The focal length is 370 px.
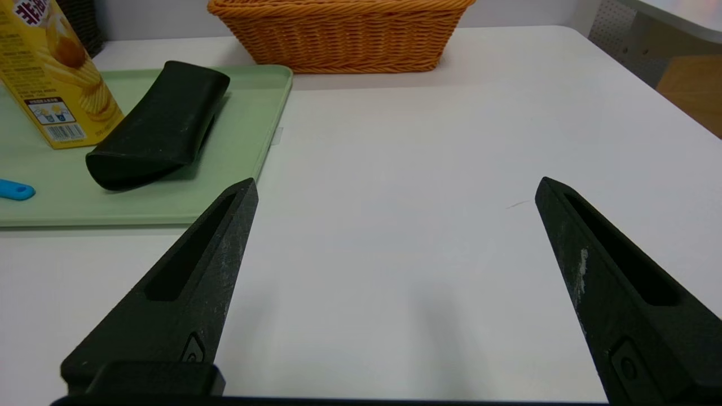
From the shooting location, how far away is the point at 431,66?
1.457 feet

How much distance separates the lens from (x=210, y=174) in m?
0.307

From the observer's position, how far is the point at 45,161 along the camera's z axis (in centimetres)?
32.9

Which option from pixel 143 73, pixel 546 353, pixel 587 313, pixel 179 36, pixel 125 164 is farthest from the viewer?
pixel 179 36

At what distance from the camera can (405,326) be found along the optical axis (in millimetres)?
201

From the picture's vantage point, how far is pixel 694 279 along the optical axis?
0.216m

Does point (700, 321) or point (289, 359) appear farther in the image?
point (289, 359)

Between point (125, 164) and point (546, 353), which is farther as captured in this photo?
point (125, 164)

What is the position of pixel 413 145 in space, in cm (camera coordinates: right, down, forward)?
(4.5, -5.4, 33.2)

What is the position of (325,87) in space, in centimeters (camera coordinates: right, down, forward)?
(-4.5, -13.8, 42.8)

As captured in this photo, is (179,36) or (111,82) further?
(179,36)

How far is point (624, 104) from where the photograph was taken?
0.375 metres

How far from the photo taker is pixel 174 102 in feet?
1.074

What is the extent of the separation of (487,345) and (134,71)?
501mm

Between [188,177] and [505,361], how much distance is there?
0.886 ft

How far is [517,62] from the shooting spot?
46.5cm

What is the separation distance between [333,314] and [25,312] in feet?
0.608

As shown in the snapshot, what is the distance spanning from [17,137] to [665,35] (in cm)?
107.0

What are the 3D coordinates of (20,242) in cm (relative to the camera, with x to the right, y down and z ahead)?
(-24.6, 2.7, 25.9)

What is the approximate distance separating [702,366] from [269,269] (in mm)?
209

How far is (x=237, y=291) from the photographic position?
0.222 meters

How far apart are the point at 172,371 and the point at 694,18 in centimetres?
79.5

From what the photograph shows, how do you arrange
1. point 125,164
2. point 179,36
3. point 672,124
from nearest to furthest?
point 125,164 → point 672,124 → point 179,36
